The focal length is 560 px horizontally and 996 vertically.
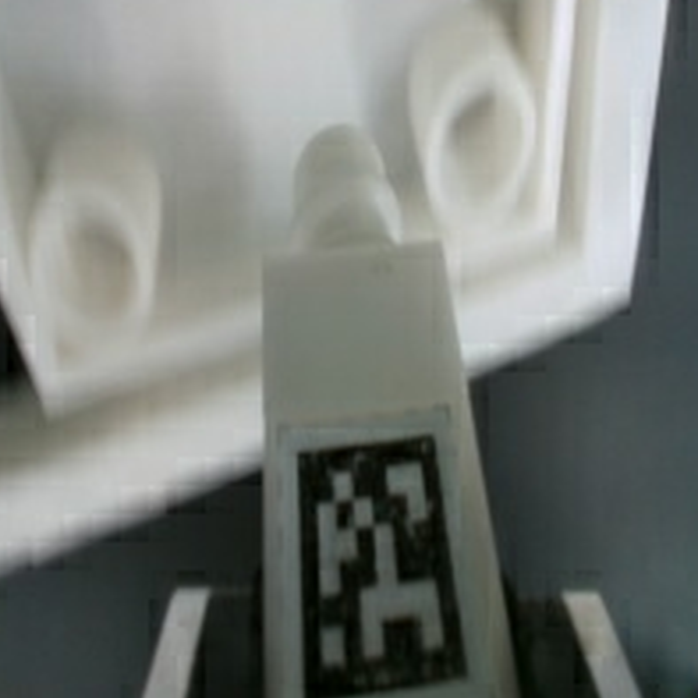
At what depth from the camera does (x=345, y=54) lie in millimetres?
176

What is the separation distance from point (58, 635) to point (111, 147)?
17.7 centimetres

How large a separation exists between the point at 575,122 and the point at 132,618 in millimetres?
247

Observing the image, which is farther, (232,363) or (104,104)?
(232,363)

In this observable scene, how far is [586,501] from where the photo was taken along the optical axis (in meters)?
0.311

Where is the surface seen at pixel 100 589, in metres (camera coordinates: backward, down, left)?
(-0.276, 0.066, 0.121)

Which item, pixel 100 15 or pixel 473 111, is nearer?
pixel 100 15

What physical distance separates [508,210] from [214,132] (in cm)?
9.9

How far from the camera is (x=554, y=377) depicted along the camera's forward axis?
0.262m

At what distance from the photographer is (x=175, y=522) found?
0.265 m

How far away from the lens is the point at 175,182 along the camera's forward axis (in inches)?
7.25

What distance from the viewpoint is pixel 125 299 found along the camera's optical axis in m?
0.174

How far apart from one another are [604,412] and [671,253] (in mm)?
58

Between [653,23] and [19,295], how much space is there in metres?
0.192

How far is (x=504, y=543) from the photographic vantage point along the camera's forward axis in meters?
0.313

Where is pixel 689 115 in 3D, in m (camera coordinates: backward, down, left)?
(-0.212, -0.050, -0.129)

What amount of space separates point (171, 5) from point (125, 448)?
88 mm

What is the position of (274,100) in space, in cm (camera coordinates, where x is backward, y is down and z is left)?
(-17.9, -4.5, 2.4)

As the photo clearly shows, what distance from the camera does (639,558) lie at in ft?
1.138

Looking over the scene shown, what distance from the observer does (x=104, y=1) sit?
0.522 ft
